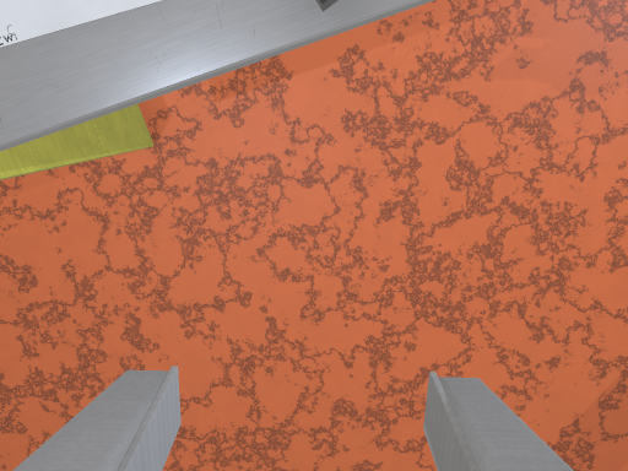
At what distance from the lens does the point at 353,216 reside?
1153 mm

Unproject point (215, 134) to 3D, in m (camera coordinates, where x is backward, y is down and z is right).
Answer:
(-1.115, -0.235, -0.229)

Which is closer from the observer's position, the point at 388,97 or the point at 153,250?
the point at 388,97

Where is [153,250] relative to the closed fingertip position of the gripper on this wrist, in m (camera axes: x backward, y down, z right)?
(-1.112, 0.010, -0.396)

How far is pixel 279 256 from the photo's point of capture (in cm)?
118.6

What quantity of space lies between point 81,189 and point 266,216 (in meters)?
0.452

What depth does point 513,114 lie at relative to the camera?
107.9 centimetres

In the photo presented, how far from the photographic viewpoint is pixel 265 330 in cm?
123.9

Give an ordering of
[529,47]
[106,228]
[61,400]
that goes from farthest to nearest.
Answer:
[61,400]
[106,228]
[529,47]

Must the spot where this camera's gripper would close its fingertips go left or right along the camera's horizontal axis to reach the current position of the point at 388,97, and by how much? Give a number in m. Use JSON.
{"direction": "right", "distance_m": 0.168}

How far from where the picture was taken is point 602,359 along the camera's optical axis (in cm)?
122.4

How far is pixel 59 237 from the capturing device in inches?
47.04

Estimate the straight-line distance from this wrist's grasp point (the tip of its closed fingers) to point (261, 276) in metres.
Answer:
1.129

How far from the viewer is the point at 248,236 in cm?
117.5

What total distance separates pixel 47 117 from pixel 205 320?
0.900m

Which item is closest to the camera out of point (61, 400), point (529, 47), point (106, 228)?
point (529, 47)

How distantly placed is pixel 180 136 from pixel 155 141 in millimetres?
63

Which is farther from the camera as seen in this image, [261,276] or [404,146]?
[261,276]

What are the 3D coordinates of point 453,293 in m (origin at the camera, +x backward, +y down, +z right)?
(-1.194, 0.145, 0.346)

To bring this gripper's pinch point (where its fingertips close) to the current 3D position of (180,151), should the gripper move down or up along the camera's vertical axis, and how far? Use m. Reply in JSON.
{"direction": "up", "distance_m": 0.225}

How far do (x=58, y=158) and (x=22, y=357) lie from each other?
0.805 metres

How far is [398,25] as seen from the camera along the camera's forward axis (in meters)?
1.040

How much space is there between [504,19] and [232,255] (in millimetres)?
814

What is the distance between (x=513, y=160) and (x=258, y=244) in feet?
2.070

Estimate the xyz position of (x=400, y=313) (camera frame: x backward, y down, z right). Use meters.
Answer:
(-1.212, 0.197, 0.218)

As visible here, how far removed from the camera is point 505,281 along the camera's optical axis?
1.180 m
